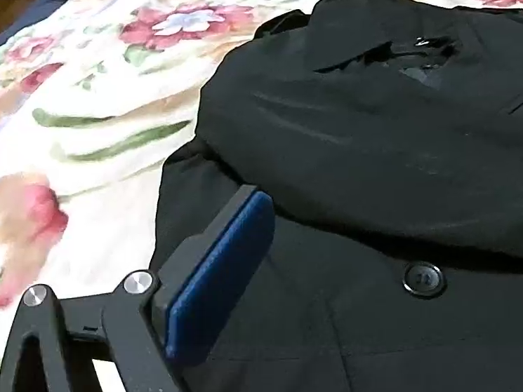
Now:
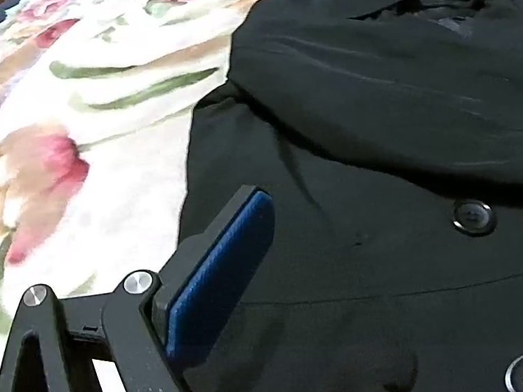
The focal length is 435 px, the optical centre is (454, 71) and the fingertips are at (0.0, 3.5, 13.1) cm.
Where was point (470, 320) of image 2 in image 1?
[415, 382]
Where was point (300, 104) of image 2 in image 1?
[264, 164]
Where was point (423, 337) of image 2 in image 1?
out of view
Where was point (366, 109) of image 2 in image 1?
[328, 170]
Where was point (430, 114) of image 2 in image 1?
[390, 175]
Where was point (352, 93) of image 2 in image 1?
[315, 153]
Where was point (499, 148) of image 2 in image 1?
[457, 209]
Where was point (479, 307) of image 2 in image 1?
[424, 369]
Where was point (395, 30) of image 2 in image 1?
[363, 83]
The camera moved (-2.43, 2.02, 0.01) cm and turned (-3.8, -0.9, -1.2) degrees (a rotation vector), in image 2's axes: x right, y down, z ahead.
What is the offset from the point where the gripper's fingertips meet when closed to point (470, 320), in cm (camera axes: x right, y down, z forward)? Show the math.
In image 1: (415, 382)
Lens distortion: too large to triangulate
Estimated depth ≈ 17.0 cm
Right of the camera ≈ 0.7 cm
Down from the camera ≈ 11.1 cm
From the fingertips = (right, down, depth) - fingertips = (0.7, 11.1, 17.0) - (0.0, 3.5, 13.1) = (0.7, 7.6, 3.9) cm
Between the fingers? no
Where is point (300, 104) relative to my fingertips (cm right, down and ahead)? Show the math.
In image 1: (264, 164)
Lens distortion: too large to triangulate
Estimated depth ≈ 27.8 cm
Right of the camera ≈ -10.3 cm
Down from the camera ≈ 2.2 cm
From the fingertips = (right, down, depth) - fingertips = (-10.3, 2.2, 27.8) - (0.0, 3.5, 13.1) = (-10.3, -1.3, 14.7) cm
Between the fingers? no
